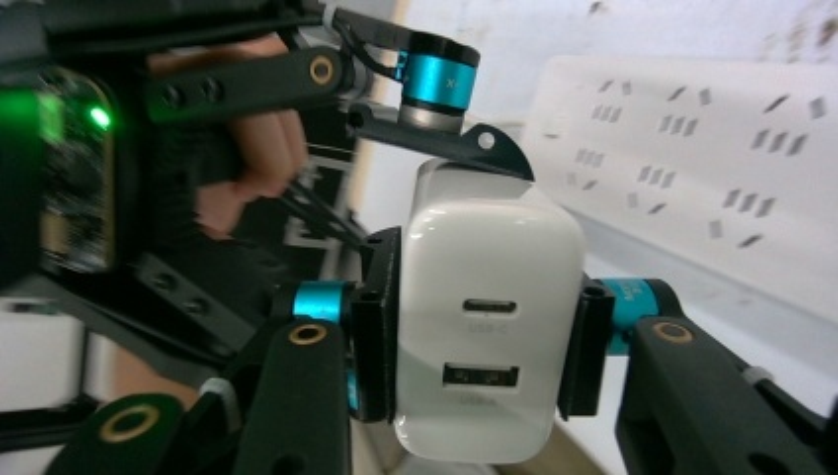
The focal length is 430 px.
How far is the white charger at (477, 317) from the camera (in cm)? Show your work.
Real size ≈ 3.2 cm
Endpoints: (400, 301), (569, 338)
Apparent size = √((569 − 400)² + (338 − 301)²) = 173 px
Depth = focal length × real size ÷ apparent size = 430 × 3.2 ÷ 173 = 8.0 cm
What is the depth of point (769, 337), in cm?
18.3
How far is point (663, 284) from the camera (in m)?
0.09
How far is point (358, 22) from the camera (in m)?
0.10
